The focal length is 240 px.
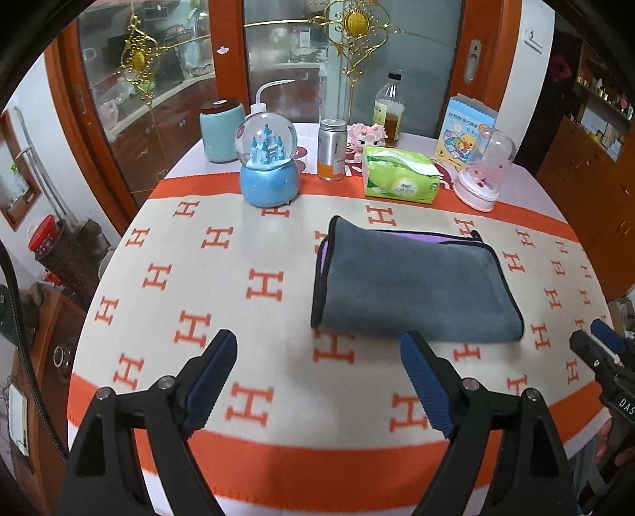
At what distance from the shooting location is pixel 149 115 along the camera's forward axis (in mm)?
617

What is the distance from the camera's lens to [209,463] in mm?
179

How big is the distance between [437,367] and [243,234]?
33.4cm

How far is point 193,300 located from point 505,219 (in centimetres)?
61.5

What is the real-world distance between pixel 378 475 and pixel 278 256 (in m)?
0.303

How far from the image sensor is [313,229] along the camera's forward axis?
0.369 meters

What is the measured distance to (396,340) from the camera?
269 mm

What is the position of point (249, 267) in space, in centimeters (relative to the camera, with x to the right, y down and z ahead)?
(-9.1, -0.2, 32.6)

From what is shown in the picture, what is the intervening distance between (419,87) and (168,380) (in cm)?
83.6

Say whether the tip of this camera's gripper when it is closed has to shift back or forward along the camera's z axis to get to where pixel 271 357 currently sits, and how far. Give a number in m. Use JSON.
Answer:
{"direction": "forward", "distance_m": 0.126}

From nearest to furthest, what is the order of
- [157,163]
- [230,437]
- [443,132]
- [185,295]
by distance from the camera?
[230,437]
[185,295]
[443,132]
[157,163]

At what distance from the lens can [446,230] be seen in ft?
1.249

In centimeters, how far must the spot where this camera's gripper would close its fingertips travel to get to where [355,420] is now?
15.6

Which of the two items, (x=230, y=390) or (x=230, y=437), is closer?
(x=230, y=437)

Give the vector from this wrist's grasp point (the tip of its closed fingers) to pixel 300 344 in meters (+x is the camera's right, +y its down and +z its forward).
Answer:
(-0.017, 0.050, 0.136)

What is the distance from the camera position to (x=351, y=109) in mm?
635

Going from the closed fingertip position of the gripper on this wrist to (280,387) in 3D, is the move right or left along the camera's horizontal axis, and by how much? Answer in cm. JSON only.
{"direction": "left", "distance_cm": 3.8}

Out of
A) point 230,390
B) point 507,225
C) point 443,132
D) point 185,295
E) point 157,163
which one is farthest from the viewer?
point 157,163

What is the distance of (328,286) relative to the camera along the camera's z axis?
286 mm

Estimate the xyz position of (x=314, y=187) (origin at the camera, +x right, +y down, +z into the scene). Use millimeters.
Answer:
(-3, -149, 431)

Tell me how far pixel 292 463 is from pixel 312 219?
336mm

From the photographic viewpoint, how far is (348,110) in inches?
24.86

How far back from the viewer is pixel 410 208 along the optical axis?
0.409 meters

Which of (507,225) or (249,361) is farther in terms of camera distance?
(507,225)

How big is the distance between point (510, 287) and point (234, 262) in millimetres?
444

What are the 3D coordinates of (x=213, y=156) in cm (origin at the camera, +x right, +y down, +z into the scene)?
(-23.0, -25.3, 47.1)

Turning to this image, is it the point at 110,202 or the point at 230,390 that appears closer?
the point at 230,390
